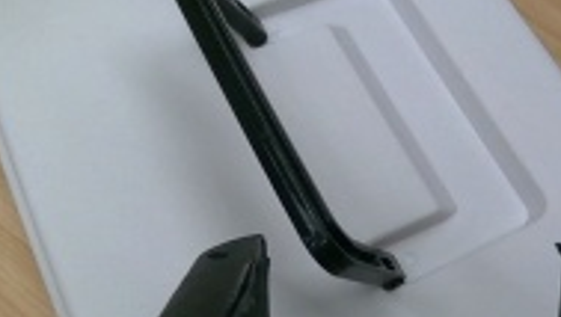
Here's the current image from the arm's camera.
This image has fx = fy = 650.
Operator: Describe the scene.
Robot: A white plastic panel with a stepped rectangular shape lies on a wood-coloured surface. A long black handle-like bar with a bent end stretches across it. A dark gripper finger shows at the bottom of the photo.
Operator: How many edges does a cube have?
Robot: A cube has 12 edges.
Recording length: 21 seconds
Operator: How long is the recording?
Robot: The recording is 21 seconds long.
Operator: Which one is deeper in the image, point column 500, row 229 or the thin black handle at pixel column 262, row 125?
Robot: point column 500, row 229
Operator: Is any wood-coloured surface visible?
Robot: Yes, at the edges.
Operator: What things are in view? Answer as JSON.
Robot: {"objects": ["black handle", "white panel with a raised rectangular area", "black gripper finger", "wooden surface"]}
